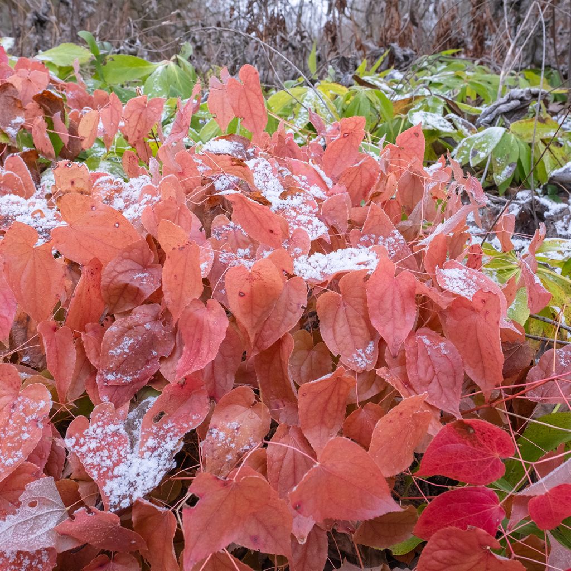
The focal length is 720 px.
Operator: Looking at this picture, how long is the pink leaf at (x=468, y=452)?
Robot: around 1.9 in
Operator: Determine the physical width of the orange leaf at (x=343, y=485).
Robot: around 1.8 in
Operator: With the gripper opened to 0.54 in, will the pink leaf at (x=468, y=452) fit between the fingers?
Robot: no
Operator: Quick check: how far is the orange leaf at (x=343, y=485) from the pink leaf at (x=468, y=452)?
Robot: around 3.0 in
